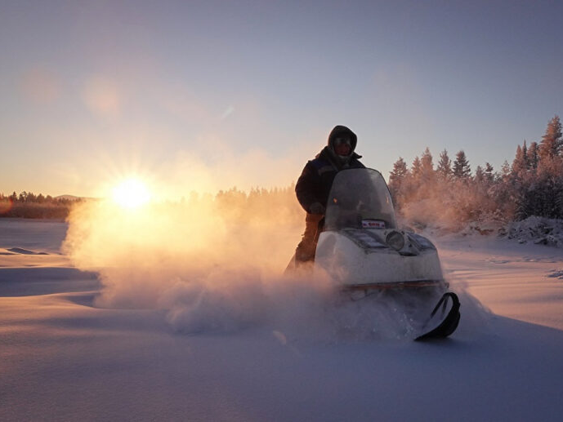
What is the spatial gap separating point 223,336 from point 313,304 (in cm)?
86

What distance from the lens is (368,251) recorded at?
110 inches

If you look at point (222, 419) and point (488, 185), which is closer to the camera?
point (222, 419)

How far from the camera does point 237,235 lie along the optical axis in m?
10.7

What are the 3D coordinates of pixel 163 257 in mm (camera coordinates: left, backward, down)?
(2504, -6744, 997)

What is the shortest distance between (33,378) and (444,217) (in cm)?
2513

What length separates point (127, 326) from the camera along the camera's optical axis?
2819mm

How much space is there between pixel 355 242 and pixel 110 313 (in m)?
2.53

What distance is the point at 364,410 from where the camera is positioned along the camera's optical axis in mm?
1580

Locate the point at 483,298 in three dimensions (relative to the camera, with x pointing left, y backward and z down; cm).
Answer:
(-291, -438, 126)

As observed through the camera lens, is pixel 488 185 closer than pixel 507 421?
No

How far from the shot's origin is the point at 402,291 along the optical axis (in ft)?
9.68

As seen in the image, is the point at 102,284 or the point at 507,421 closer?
the point at 507,421

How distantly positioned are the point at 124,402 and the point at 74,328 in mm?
1378

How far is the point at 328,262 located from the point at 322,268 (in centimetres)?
10

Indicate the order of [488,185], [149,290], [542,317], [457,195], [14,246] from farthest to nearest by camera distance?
[488,185], [457,195], [14,246], [149,290], [542,317]

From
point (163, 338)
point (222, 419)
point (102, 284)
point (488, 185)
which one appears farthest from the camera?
point (488, 185)

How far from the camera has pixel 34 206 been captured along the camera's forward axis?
37.5 meters

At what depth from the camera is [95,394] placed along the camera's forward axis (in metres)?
1.63

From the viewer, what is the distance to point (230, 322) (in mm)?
3033

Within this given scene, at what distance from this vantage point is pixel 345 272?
9.42ft

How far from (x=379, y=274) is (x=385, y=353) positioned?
27.0 inches

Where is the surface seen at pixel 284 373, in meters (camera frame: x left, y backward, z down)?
(-0.02, -1.99, 1.04)
